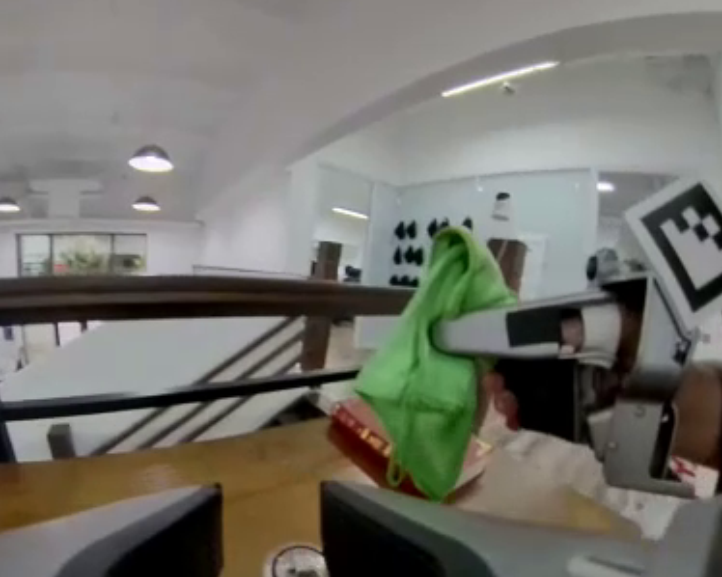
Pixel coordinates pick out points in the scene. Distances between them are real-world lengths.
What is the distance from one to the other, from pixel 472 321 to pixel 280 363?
7.509 feet

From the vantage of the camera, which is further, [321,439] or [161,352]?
[161,352]

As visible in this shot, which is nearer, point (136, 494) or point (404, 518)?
point (404, 518)

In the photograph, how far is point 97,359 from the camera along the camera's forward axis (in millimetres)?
1322

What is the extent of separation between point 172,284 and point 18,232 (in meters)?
6.830

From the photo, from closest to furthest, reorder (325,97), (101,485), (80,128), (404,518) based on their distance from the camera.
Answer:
(404,518) < (101,485) < (325,97) < (80,128)

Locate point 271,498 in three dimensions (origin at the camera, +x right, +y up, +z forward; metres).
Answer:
(-0.108, -0.285, 0.313)

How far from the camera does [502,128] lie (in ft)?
10.361

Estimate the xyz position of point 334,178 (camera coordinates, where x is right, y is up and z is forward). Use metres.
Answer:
(-0.288, 1.402, 3.683)

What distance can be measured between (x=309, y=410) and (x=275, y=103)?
10.517ft

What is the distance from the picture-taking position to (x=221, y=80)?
3.055 metres

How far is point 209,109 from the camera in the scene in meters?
3.501

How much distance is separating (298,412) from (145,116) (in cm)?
447.4

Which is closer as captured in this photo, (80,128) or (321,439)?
(321,439)

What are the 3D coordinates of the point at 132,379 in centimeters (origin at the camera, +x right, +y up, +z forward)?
(-151.3, -57.5, 146.3)

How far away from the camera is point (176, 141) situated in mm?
3957

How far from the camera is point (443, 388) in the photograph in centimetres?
17.8

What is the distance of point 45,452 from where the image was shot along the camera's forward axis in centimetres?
94.0

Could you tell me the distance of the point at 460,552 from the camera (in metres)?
0.048

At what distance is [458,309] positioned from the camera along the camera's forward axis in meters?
0.182

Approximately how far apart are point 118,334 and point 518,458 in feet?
6.972

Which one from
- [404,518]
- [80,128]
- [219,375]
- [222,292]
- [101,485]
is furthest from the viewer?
[80,128]

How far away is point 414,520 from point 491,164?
150.34 inches
